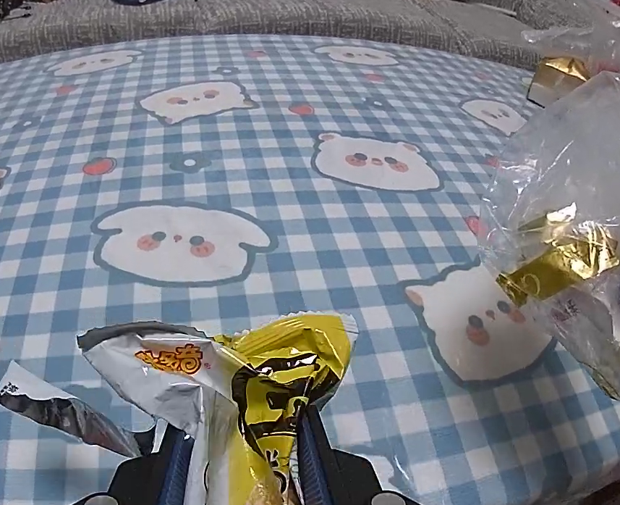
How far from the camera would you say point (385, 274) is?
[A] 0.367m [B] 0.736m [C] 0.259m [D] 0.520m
C

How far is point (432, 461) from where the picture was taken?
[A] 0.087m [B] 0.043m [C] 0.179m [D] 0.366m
C

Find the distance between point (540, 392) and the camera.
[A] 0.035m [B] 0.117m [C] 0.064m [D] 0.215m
D

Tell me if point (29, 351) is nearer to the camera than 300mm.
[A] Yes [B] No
A

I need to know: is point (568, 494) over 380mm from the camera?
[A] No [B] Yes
A

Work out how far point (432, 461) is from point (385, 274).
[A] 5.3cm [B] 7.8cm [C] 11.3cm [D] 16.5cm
C

